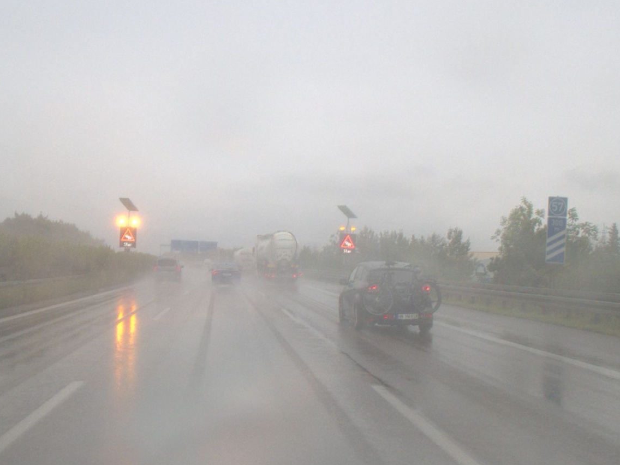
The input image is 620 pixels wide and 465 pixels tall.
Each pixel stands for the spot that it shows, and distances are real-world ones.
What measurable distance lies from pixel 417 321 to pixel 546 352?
43.4ft

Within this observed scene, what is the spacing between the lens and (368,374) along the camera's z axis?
1881cm

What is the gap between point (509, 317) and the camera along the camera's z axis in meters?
30.9

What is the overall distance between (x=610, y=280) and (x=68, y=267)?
2111 centimetres

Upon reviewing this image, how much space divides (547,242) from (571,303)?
211 cm

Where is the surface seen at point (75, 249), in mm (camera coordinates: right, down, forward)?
(-10537, 725, 38936)

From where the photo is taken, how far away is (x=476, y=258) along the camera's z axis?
31.2 meters

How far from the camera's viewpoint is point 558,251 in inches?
1208

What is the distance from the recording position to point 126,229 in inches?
2979

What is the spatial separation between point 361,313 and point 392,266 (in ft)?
3.95

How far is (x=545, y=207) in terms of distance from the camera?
3082 cm

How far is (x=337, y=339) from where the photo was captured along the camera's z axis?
62.1ft

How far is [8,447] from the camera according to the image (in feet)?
23.0

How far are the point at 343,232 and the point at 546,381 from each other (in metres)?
46.9

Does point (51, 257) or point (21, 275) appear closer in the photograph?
point (21, 275)

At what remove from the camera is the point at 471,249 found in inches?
1232

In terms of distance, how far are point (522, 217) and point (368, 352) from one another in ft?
45.1

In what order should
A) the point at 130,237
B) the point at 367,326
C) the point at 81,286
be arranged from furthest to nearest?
the point at 130,237 → the point at 81,286 → the point at 367,326

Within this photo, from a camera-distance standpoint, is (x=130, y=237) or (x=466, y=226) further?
(x=130, y=237)

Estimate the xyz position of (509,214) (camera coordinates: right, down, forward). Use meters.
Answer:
(6.88, -0.58, 31.14)

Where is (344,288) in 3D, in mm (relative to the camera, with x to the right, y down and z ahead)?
(718, 1149, 18933)

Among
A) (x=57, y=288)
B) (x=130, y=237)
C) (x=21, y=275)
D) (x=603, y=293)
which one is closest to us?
(x=21, y=275)

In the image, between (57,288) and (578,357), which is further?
(57,288)
